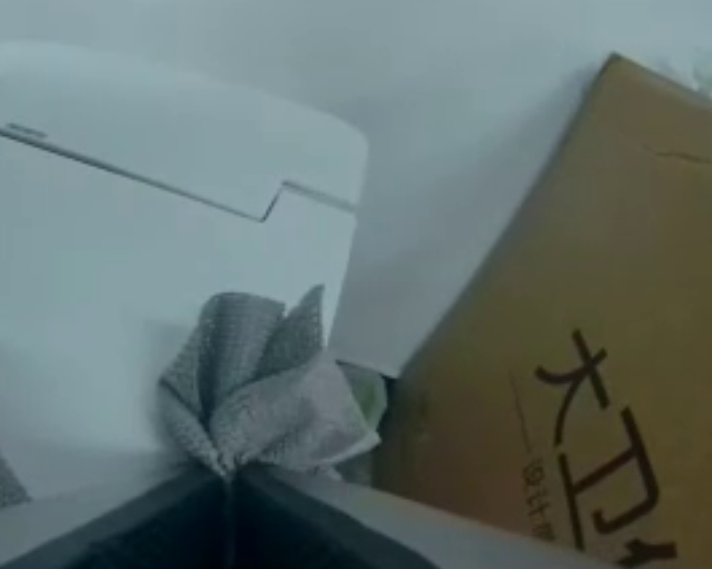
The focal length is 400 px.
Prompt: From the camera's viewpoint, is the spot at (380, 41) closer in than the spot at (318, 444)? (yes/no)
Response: No.

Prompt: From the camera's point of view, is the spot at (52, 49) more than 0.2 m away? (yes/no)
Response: Yes.

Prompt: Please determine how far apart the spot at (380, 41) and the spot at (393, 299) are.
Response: About 0.364 m.

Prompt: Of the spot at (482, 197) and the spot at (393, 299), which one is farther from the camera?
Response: The spot at (393, 299).

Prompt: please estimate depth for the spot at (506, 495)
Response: About 0.368 m.

